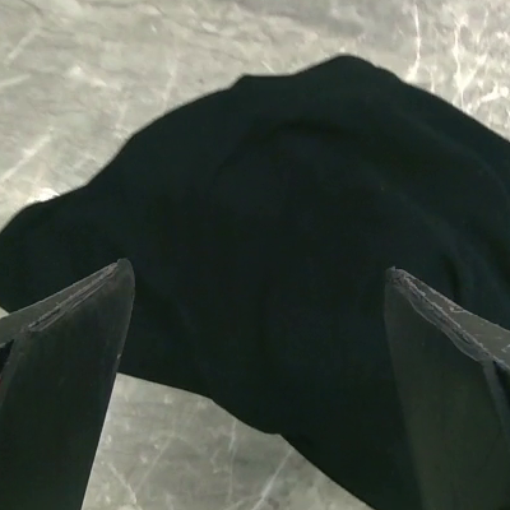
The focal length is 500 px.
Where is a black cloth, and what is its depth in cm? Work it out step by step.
Pixel: (260, 208)
Endpoints: (257, 427), (436, 97)
Size in pixels = √((436 − 257)² + (427 − 97)²) = 375 px
True size ≈ 25.0 cm
Distance from the camera = focal length × true size ÷ size in pixels = 500 × 25.0 ÷ 375 = 33.3 cm
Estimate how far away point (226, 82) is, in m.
0.33
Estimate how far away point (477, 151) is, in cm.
34.8
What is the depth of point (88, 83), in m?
0.31
